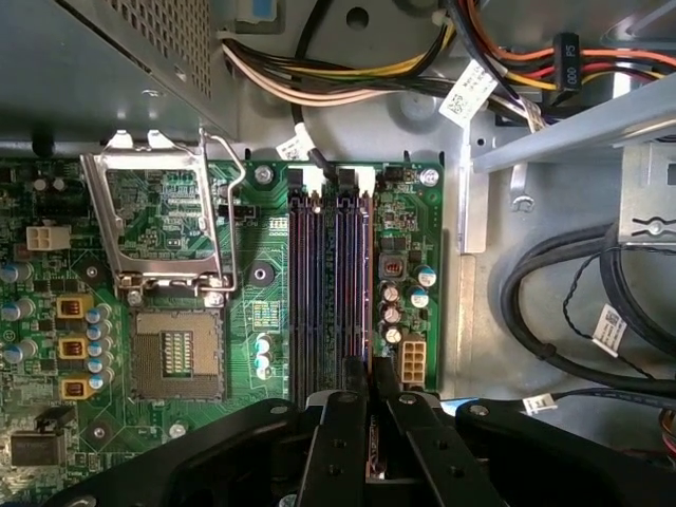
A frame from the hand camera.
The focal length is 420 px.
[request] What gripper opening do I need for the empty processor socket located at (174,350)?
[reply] 40 mm.
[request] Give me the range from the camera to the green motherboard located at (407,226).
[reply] 185 mm.
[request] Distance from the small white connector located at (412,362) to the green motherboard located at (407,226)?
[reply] 59 mm.
